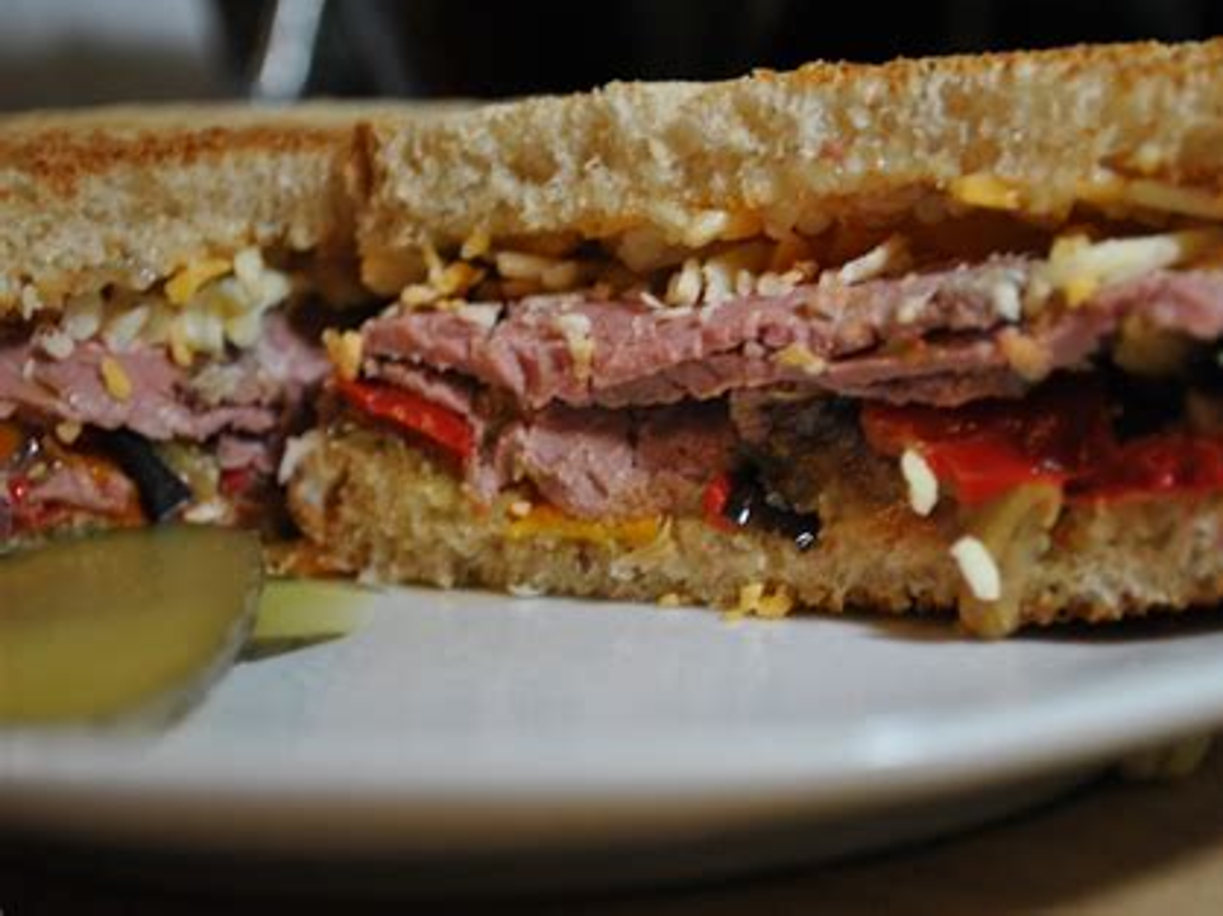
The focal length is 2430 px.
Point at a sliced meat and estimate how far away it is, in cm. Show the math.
Location: (727, 340)
Edges: (370, 352), (1002, 317)
Apparent size = √((1002 − 370)² + (352 − 317)²) = 633 px
Real size ≈ 6.1 cm
Depth = focal length × real size / apparent size = 2430 × 6.1 / 633 = 23.4 cm
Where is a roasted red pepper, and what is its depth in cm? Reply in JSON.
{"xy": [1060, 446], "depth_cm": 22.1}
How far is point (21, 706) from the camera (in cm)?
19.5
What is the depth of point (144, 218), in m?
0.260
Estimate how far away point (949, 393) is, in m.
0.223
